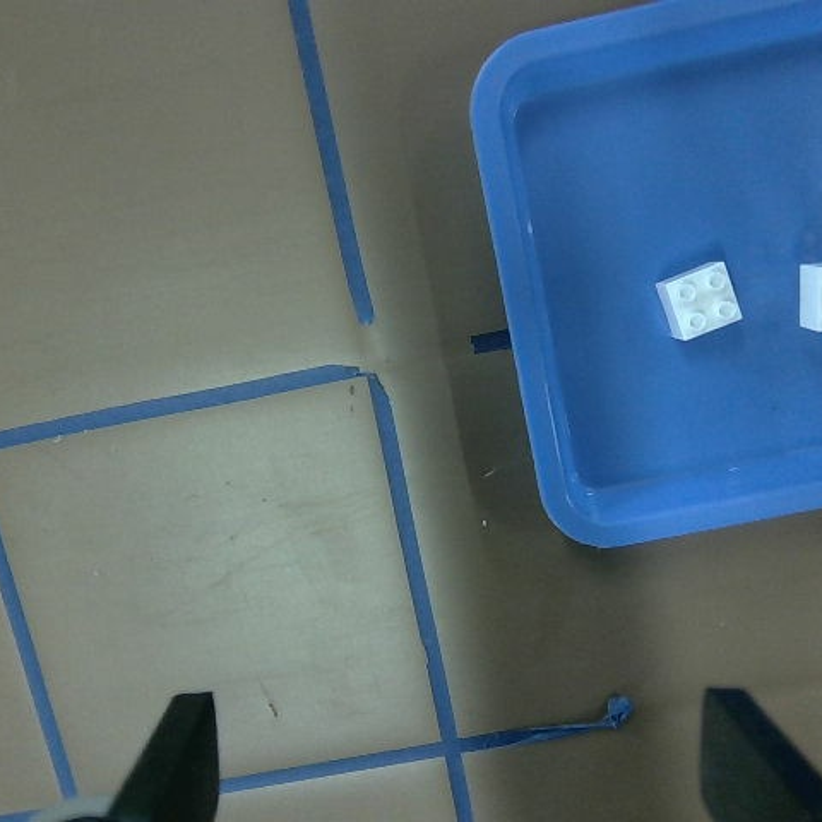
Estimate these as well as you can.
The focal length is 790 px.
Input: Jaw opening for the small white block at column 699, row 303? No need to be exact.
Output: about 35 millimeters
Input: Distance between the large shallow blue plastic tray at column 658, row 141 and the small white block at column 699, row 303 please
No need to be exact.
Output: about 88 millimeters
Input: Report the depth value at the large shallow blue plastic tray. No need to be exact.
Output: about 416 millimeters
